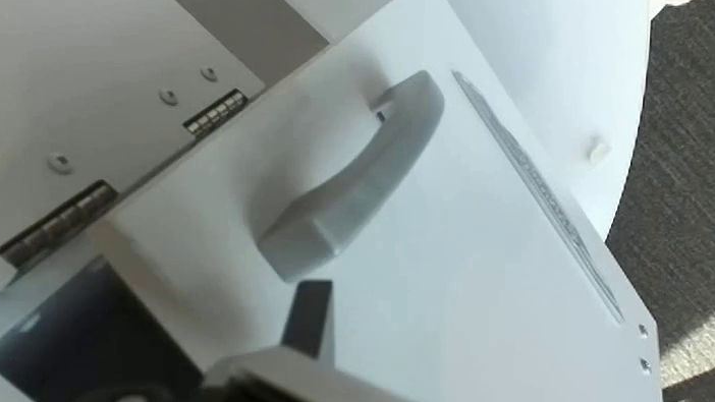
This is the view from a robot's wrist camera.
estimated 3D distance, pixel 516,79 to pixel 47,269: 33.4 centimeters
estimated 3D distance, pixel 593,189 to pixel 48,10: 35.1 centimeters
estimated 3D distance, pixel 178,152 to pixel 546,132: 28.4 centimeters
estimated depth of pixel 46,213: 21.3 centimeters
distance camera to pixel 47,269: 20.6 centimeters
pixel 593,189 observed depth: 49.2 centimeters
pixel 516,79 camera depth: 46.8 centimeters
